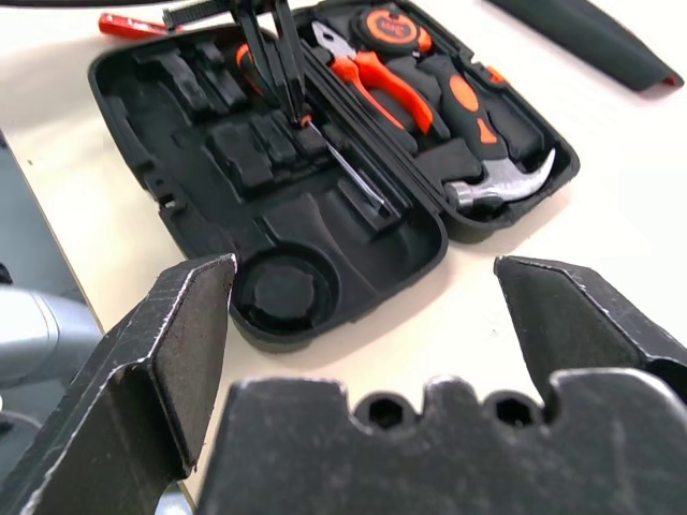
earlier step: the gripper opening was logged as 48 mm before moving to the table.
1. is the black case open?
yes, it's open
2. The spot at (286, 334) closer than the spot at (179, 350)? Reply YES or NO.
NO
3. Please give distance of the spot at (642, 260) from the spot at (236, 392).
approx 0.33 meters
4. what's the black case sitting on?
it's sitting on a pale, cream-coloured tabletop.
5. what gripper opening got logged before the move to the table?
the gripper opening was logged as 48 mm.
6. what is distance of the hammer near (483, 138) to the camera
Its depth is about 0.31 meters.
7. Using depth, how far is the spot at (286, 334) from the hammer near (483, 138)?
I'd say 0.21 meters.
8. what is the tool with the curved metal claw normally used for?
driving in and pulling out nails
